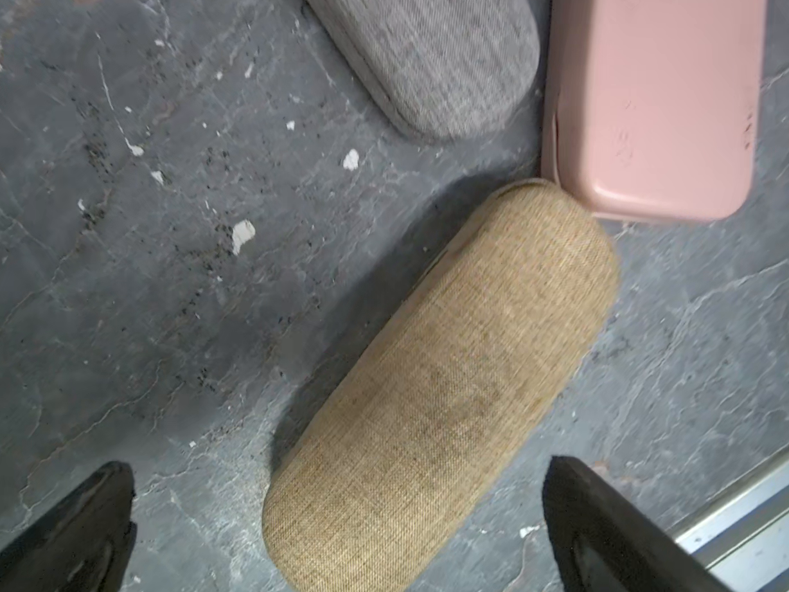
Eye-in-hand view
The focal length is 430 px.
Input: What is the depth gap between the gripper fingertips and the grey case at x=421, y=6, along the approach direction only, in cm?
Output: roughly 9.9 cm
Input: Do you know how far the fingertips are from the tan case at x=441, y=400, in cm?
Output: roughly 5.9 cm
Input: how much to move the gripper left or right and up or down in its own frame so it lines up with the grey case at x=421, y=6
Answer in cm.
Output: 2.7 cm to the right and 9.0 cm up
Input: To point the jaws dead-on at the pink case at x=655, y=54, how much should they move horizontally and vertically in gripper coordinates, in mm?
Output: 113 mm to the right and 77 mm up
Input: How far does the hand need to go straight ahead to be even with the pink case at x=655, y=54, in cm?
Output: roughly 10.5 cm
